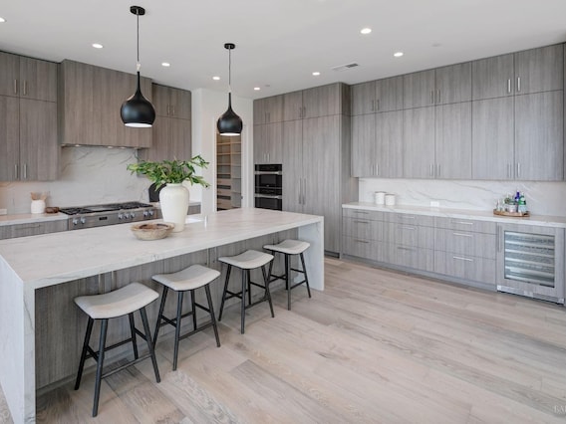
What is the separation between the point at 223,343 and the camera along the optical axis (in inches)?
110

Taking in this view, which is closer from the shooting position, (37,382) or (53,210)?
(37,382)

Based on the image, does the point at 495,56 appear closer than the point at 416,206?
Yes

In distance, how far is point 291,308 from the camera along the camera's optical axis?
355cm

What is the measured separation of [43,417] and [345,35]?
3892mm

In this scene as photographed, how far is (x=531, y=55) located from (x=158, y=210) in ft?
16.3

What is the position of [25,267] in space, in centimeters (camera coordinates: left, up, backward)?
(139, -30, -181)

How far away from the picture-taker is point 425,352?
273 centimetres

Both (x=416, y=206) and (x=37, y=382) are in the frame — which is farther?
(x=416, y=206)

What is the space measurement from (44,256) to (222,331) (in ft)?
5.04

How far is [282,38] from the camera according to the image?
354 cm

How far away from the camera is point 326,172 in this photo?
18.0ft

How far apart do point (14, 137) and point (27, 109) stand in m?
0.37

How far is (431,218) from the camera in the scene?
14.9 ft

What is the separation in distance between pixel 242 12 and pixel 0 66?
114 inches

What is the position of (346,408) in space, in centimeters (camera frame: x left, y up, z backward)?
(-38, -117, -207)

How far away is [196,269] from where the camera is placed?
2.74m

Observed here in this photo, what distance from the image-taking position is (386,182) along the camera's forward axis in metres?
5.58

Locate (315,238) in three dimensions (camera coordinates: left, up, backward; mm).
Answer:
(-377, -311, -4080)

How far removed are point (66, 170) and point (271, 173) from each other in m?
3.19

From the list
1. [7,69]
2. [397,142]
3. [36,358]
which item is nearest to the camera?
[36,358]

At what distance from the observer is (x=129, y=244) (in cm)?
240

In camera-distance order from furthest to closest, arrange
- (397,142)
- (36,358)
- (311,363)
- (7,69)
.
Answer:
(397,142)
(7,69)
(311,363)
(36,358)
